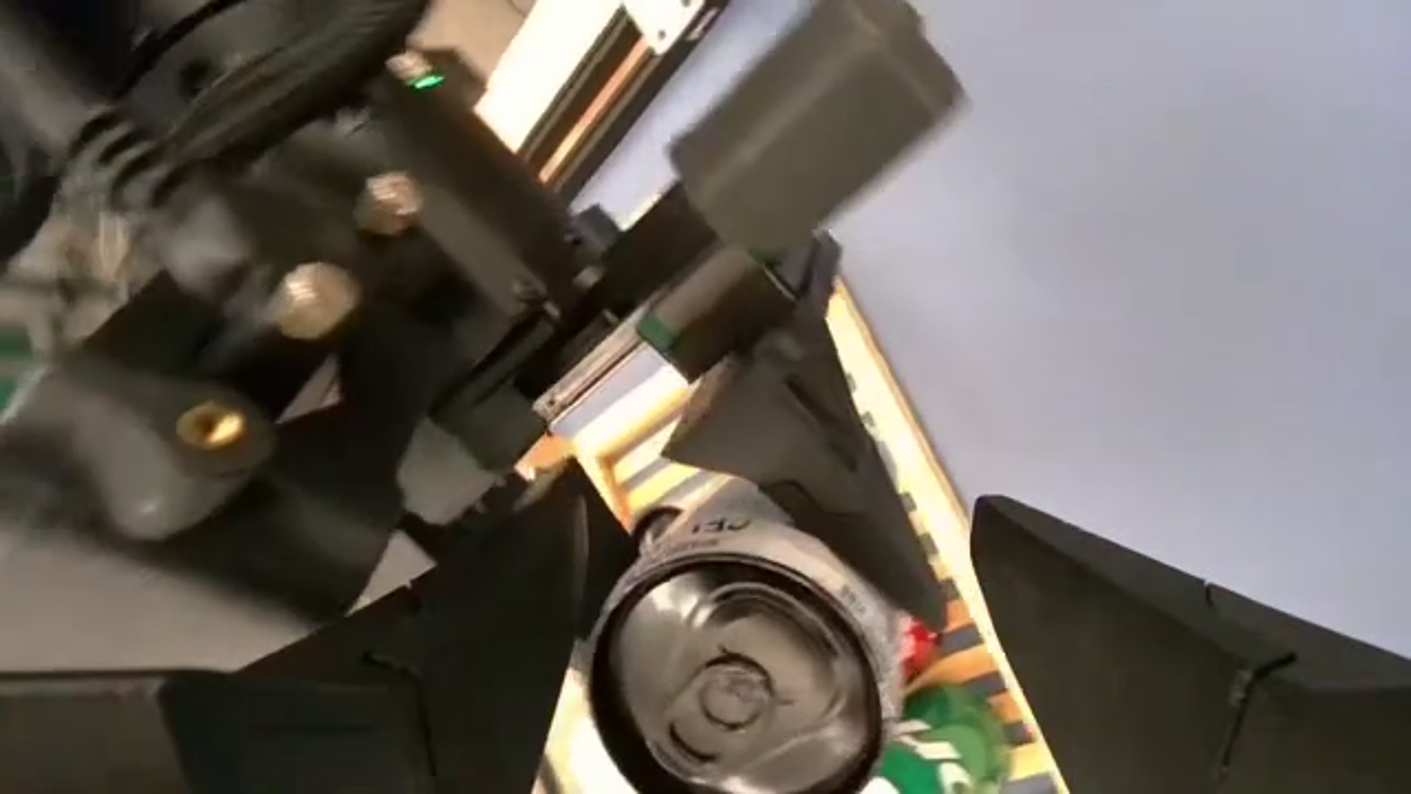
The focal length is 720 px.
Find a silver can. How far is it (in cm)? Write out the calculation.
Position in the image: (746, 638)
Edge pixels: (594, 637), (898, 637)
Apparent span = 898 − 594 = 304 px
Actual span ≈ 5.4 cm
Depth = focal length × actual span ÷ apparent span = 720 × 5.4 ÷ 304 = 12.8 cm
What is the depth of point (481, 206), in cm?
11.6
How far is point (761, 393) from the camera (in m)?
0.117
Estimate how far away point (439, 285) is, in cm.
11.5
